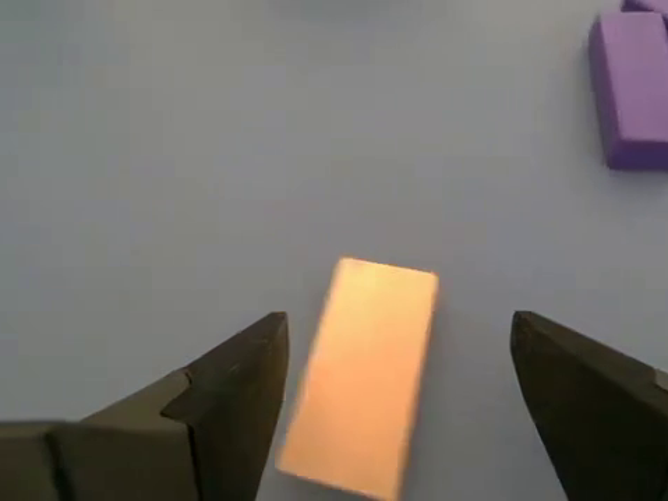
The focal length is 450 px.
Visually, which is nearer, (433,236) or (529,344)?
(529,344)

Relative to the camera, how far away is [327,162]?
17.7 cm

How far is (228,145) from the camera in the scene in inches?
7.43

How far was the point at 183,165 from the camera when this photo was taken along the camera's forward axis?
18.6cm

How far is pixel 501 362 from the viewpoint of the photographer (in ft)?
0.415

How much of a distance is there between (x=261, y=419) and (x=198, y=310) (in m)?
0.072

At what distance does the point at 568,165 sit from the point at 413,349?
98mm

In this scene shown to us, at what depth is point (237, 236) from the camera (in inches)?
6.41

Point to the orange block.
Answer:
(363, 374)

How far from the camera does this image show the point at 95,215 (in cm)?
17.7

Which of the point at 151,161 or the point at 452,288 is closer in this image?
the point at 452,288

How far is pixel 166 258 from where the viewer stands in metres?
0.162

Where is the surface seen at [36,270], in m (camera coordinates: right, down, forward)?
(-0.107, 0.007, 0.166)

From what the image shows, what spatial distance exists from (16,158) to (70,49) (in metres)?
0.079

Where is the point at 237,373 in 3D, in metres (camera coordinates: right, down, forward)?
(-0.015, 0.020, 0.073)

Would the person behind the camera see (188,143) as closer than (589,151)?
No

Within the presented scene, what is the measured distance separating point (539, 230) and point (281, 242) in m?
0.088

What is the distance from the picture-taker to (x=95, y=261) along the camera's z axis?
165mm
